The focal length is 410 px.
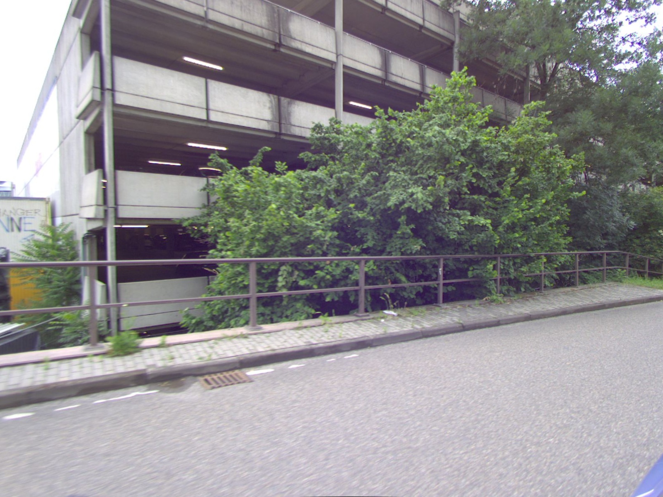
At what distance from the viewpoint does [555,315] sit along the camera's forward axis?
8.45 meters

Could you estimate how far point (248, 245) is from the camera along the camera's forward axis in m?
7.41

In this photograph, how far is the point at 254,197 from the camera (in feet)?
26.2

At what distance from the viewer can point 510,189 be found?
9.33 meters

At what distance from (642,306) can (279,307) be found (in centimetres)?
871

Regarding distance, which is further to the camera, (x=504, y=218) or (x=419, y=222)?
(x=504, y=218)

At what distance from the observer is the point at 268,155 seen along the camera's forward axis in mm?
19003

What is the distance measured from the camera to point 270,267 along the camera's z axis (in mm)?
7490

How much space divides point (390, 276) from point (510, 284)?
4721 millimetres

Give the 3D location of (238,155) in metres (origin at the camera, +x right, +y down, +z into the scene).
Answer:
(-4.04, -3.92, 18.09)

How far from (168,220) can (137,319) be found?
271cm

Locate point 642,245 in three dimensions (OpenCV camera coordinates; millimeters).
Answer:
(13752, -116, 17492)

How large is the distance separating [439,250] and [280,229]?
3.87m

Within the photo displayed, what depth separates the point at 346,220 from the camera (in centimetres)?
944

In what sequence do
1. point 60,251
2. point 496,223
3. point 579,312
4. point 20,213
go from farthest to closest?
point 20,213, point 60,251, point 496,223, point 579,312

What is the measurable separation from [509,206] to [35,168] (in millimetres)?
28899

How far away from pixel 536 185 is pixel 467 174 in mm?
3245

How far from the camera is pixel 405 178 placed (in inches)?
315

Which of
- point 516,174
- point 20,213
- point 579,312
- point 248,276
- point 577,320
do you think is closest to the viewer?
point 248,276

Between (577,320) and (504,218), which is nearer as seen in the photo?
(577,320)

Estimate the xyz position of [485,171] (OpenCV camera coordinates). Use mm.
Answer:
(3562, -1702, 9298)

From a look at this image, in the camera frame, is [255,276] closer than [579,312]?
Yes

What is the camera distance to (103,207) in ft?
35.4
